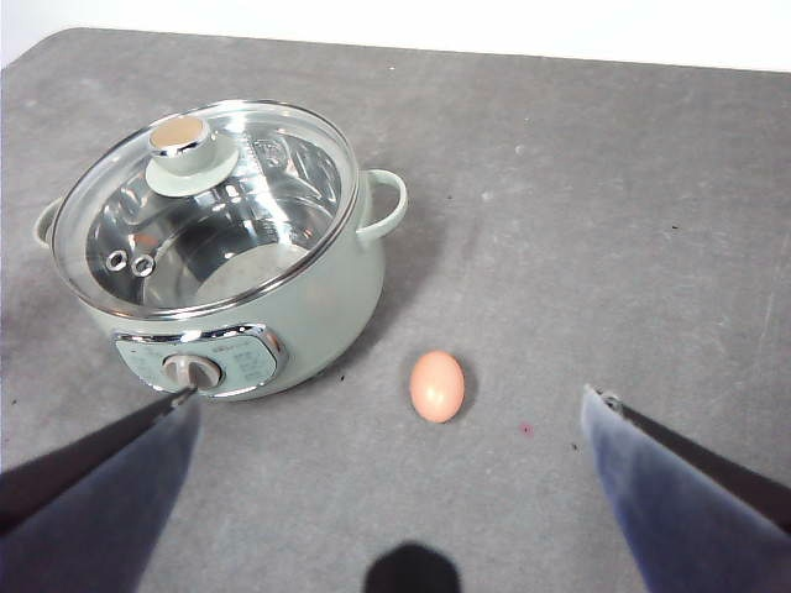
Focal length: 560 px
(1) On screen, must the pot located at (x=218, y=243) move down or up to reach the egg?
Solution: Down
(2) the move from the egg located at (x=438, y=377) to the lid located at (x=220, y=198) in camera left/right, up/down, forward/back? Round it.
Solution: Left 19 centimetres / up 15 centimetres / forward 8 centimetres
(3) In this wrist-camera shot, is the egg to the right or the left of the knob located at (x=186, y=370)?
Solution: Right
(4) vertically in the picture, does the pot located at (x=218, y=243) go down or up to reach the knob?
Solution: Down
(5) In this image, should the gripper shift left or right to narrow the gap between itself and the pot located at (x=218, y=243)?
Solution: Left
